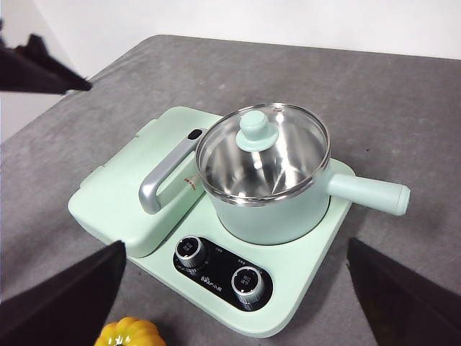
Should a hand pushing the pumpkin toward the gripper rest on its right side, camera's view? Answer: No.
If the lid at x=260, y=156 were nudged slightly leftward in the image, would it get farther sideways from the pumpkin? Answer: No.
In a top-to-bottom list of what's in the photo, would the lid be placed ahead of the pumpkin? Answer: Yes.
